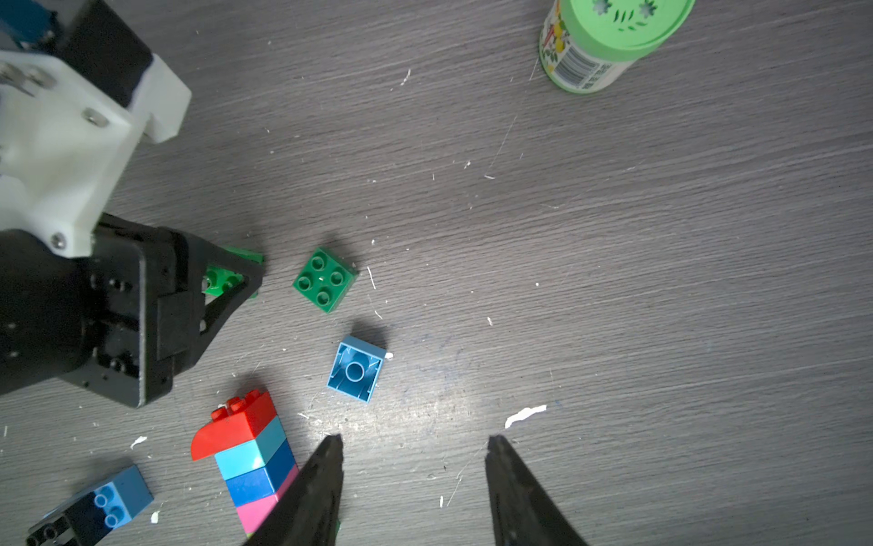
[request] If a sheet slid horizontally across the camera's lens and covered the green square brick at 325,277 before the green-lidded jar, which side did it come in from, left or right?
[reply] Left.
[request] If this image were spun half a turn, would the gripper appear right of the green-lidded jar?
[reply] Yes.
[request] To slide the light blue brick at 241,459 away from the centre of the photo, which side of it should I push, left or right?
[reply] Right.
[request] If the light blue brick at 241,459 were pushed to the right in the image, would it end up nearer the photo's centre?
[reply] Yes.
